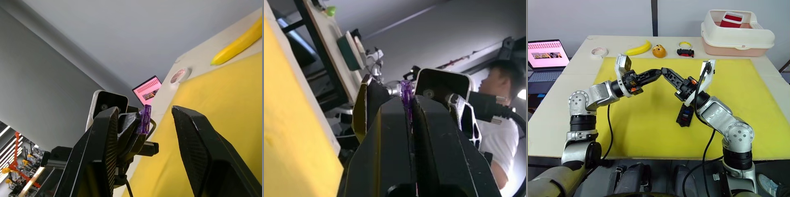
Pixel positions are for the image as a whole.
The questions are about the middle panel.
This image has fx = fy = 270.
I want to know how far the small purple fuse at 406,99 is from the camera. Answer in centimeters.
9.1 cm
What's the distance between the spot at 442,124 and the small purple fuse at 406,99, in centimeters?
2.0 cm
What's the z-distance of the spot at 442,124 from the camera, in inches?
3.0 in
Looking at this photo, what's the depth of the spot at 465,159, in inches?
2.6 in
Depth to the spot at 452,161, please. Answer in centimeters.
6.5 cm
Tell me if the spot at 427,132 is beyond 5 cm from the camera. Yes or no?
yes
